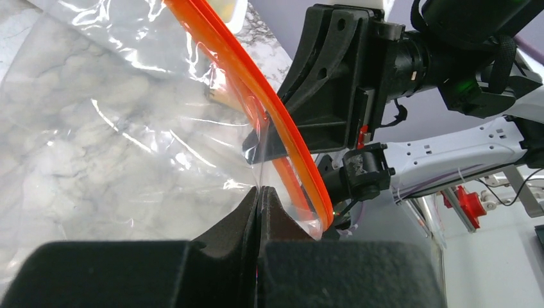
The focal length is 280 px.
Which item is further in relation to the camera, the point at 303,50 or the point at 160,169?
the point at 160,169

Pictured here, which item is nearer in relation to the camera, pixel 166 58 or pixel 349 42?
pixel 349 42

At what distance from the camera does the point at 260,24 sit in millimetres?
675

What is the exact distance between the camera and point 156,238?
31.0 centimetres

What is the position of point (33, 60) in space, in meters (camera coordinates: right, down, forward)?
(-0.257, -0.103, 0.293)

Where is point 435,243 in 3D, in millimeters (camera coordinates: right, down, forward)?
(533, 284, 911)

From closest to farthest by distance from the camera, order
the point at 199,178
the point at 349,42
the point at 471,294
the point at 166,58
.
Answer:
1. the point at 349,42
2. the point at 199,178
3. the point at 166,58
4. the point at 471,294

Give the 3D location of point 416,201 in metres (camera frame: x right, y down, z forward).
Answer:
(0.474, 0.146, 0.927)

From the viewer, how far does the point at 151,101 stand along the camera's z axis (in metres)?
0.375

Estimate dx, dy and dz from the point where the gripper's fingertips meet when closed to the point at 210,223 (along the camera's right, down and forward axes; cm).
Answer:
(-7.7, 6.8, 21.6)

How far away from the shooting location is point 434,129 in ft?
2.322

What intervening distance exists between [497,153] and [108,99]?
0.546 meters

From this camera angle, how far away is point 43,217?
0.817 ft

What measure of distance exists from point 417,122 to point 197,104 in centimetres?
56.7

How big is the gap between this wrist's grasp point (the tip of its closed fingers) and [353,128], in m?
0.103

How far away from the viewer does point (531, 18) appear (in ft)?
0.676

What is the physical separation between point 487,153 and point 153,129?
484mm

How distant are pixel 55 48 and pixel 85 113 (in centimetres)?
8.4

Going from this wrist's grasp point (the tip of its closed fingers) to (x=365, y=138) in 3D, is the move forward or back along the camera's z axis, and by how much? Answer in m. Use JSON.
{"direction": "forward", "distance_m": 0.071}

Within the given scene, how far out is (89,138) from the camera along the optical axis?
30.2cm

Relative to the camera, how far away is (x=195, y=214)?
0.355m

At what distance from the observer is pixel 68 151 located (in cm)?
28.3

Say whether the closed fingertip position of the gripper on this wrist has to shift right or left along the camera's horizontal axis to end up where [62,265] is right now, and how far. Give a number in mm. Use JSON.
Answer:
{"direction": "left", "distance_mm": 18}

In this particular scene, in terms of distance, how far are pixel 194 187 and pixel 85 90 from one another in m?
0.170

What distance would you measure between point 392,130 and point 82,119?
0.703 m

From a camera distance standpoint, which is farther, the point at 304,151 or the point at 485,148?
the point at 485,148

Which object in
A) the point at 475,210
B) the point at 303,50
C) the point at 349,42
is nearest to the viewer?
the point at 349,42
